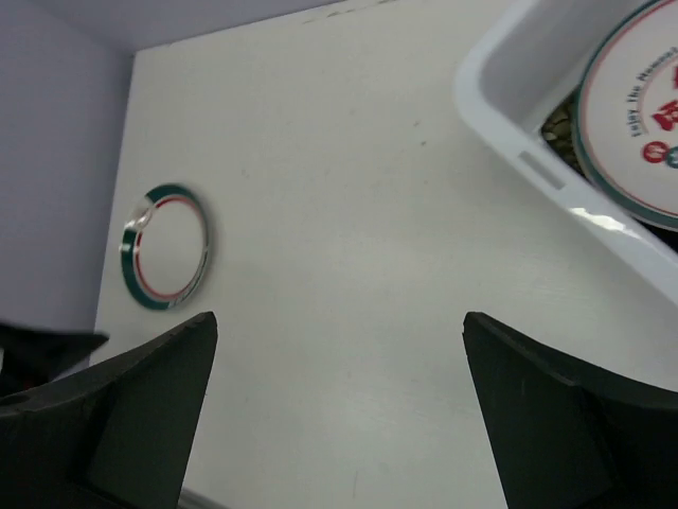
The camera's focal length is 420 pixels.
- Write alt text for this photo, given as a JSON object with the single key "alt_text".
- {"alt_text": "Two dark gripper fingers above a pale table, with a round green-and-red-rimmed item on the left and a white container holding another round item at the top right."}
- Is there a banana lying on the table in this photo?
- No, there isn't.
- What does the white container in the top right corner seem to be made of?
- It seems to be made of plastic.
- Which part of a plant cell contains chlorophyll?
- The chloroplast
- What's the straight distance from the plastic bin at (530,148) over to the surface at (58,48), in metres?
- Approx. 0.769 m
